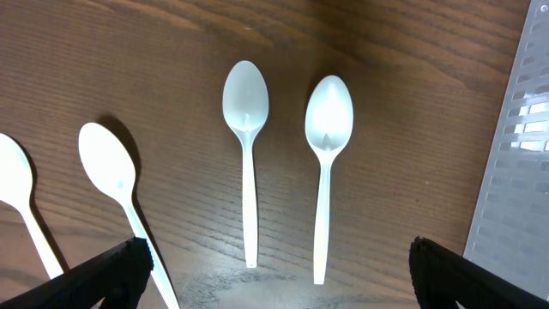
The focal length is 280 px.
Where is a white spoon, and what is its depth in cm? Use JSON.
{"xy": [244, 91], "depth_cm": 22.3}
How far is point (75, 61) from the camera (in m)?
0.231
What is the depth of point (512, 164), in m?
0.208
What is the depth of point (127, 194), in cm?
22.8
